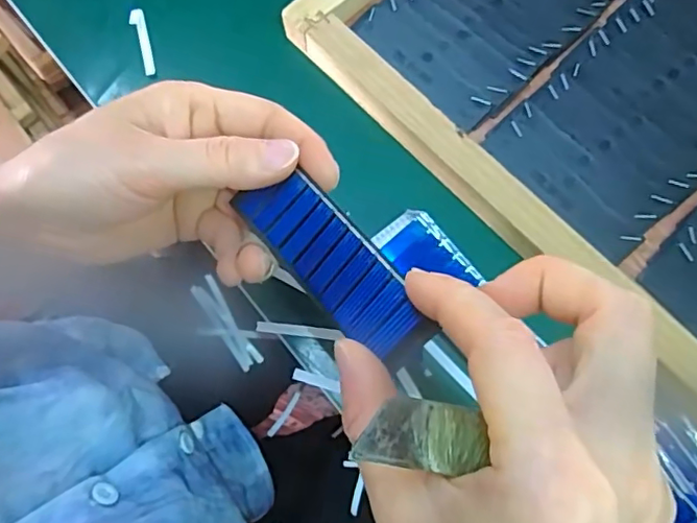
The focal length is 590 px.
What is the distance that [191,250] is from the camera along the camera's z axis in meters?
0.47

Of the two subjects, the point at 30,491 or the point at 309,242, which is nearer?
the point at 309,242

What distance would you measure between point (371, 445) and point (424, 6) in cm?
28.1

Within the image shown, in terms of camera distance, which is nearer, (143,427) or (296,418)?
(143,427)

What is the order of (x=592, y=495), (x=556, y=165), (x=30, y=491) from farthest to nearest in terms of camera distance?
(x=556, y=165) > (x=30, y=491) > (x=592, y=495)

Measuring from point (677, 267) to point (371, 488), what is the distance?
0.691 ft

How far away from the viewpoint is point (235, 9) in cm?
35.1

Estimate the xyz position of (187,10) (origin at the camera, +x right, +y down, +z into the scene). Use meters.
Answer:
(-0.096, -0.149, 0.352)

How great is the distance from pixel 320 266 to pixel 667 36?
0.26 metres

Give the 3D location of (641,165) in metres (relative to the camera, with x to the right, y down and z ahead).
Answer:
(0.152, -0.050, 0.311)

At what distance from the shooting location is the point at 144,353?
41.7 cm

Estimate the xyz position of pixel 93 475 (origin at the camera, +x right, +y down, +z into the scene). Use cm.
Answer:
(-12.7, 10.6, 28.9)

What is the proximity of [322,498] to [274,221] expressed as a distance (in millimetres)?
306

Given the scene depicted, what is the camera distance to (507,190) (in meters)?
0.29

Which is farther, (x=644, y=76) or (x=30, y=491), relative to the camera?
(x=644, y=76)

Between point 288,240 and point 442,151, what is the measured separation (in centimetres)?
11.7

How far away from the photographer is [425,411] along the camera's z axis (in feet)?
0.51

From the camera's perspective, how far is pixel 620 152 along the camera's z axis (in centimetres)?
31.4

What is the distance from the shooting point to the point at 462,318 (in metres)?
0.16

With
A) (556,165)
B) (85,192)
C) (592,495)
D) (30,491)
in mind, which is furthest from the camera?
(556,165)

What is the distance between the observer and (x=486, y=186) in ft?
0.96

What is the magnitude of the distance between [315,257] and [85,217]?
0.279 ft

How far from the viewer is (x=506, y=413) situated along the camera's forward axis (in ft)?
0.46
